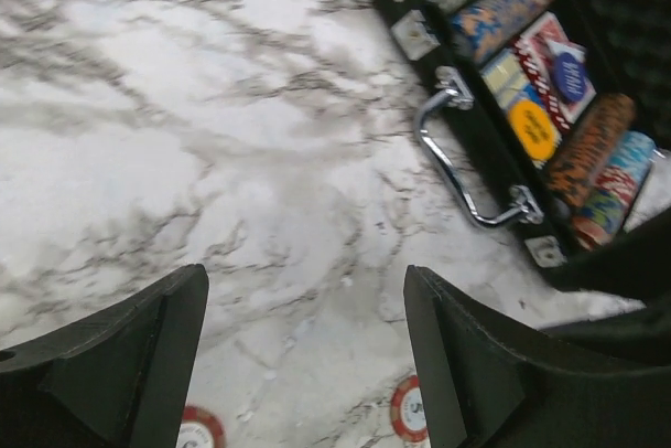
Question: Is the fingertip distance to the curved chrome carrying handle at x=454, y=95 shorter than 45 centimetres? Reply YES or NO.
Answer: YES

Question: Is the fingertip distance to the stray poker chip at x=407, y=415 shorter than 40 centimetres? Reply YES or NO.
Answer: YES

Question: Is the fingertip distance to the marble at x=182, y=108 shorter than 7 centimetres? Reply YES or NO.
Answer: NO

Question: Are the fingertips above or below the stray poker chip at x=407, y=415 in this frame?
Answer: above

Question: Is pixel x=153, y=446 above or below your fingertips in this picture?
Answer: below

